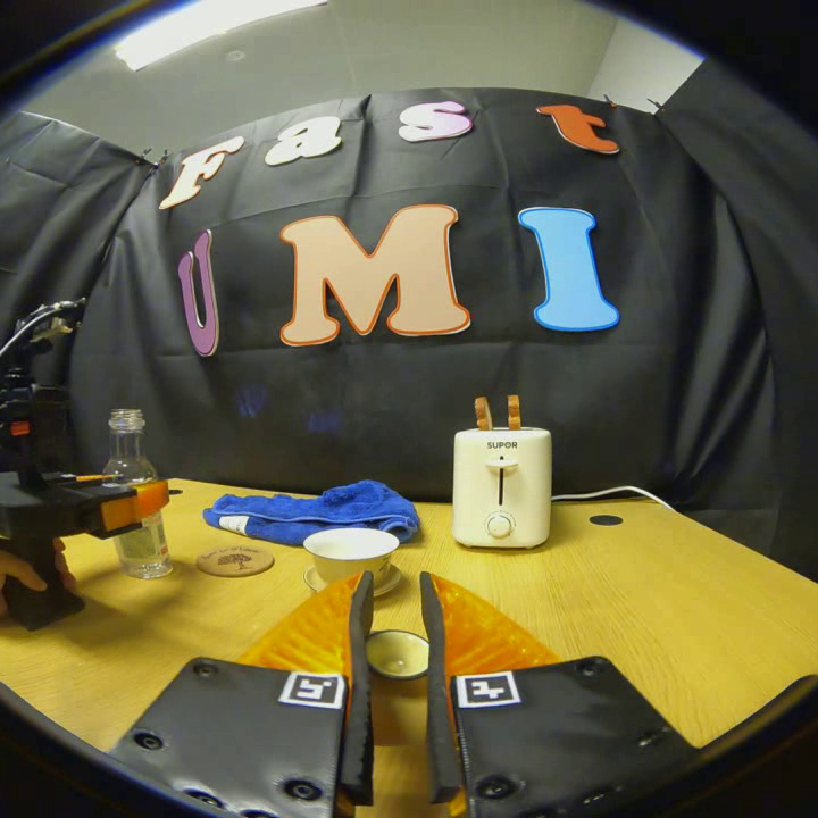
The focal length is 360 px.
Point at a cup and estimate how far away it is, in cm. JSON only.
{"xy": [351, 549], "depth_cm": 33.5}
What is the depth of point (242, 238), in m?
0.722
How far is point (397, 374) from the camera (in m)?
0.677
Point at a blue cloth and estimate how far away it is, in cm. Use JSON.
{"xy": [281, 518], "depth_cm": 49.2}
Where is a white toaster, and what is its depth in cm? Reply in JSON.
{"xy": [503, 456], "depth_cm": 42.0}
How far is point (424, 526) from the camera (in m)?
0.558
